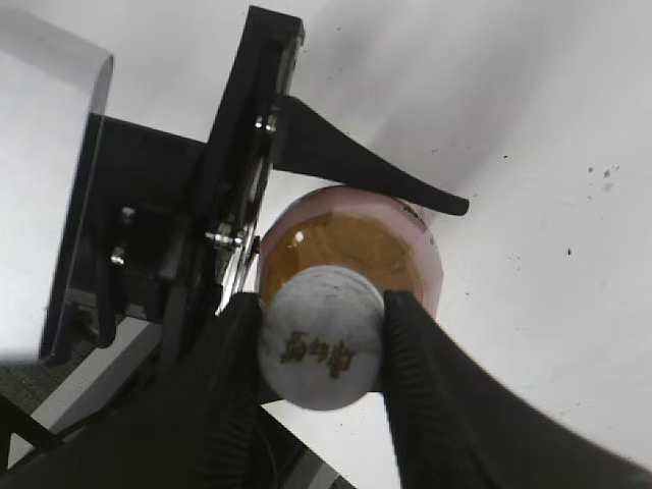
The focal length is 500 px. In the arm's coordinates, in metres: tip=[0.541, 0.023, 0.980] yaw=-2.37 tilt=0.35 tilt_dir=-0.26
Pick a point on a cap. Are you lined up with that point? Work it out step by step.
Cap: pixel (324, 351)
Spot straight below the gripper: (323, 330)
Offset right in the picture ~ 0.003 m
Offset up in the picture ~ 0.001 m
Picture right, in the arm's axes = (cos(yaw), sin(yaw)) = (cos(-2.37), sin(-2.37)) = (-0.717, -0.697)
Picture up, in the arm's axes = (-sin(yaw), cos(yaw)) = (0.697, -0.717)
Move = offset right * picture right + offset up * picture up = 0.003 * (-0.717, -0.697) + 0.001 * (0.697, -0.717) = (-0.001, -0.003) m
New position = tip + move = (0.541, 0.023) + (-0.001, -0.003) = (0.540, 0.020) m
Distance to move = sqrt((-0.001)**2 + (-0.003)**2) = 0.003 m
Lined up (within 0.02 m)? 0.003 < 0.02, so yes
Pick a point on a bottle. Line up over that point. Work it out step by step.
Bottle: pixel (351, 239)
Spot straight below the gripper: (323, 330)
Offset right in the picture ~ 0.005 m
Offset up in the picture ~ 0.019 m
Picture right, in the arm's axes = (cos(yaw), sin(yaw)) = (cos(-2.37), sin(-2.37)) = (-0.717, -0.697)
Picture up, in the arm's axes = (-sin(yaw), cos(yaw)) = (0.697, -0.717)
Move = offset right * picture right + offset up * picture up = 0.005 * (-0.717, -0.697) + 0.019 * (0.697, -0.717) = (0.010, -0.017) m
New position = tip + move = (0.541, 0.023) + (0.010, -0.017) = (0.551, 0.006) m
Distance to move = sqrt(0.010**2 + (-0.017)**2) = 0.01972 m
Already lined up (within 0.02 m)? 0.01972 < 0.02, so yes
